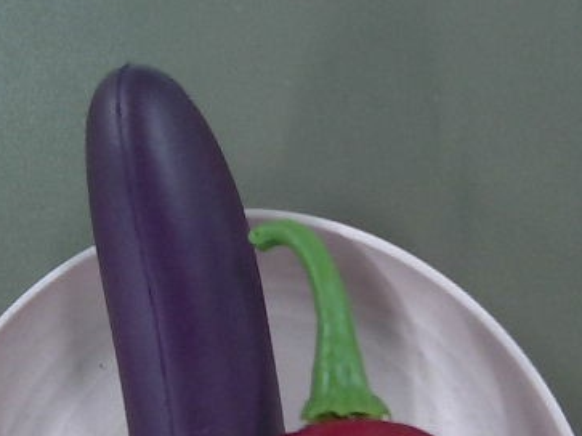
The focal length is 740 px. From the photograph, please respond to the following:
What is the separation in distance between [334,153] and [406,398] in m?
0.083

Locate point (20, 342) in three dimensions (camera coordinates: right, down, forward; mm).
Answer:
(-84, 39, 231)

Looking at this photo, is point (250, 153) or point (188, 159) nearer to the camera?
point (188, 159)

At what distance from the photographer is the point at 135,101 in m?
0.185

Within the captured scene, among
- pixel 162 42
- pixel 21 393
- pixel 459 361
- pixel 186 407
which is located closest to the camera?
pixel 186 407

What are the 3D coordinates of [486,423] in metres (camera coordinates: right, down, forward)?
(0.056, 0.059, 0.206)

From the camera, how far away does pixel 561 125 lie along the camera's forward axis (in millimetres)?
231

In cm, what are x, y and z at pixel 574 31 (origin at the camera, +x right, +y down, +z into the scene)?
(8.9, -5.8, 23.7)

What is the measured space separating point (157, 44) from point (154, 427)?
0.147 metres

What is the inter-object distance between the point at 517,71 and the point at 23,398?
188 mm

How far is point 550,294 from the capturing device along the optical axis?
221 millimetres

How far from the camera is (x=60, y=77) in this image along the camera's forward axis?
27.7 centimetres

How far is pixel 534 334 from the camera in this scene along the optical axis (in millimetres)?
219

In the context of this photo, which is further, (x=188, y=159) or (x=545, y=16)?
(x=545, y=16)

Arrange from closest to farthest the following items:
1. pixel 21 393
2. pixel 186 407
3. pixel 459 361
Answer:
pixel 186 407, pixel 459 361, pixel 21 393

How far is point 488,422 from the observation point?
206mm

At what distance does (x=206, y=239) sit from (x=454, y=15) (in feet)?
0.402

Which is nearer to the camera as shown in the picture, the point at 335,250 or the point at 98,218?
the point at 98,218

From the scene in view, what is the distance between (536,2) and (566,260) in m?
0.084

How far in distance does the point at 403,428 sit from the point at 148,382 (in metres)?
0.071

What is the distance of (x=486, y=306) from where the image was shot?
22.4cm

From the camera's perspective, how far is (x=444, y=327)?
0.208 meters

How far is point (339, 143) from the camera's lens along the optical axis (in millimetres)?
247
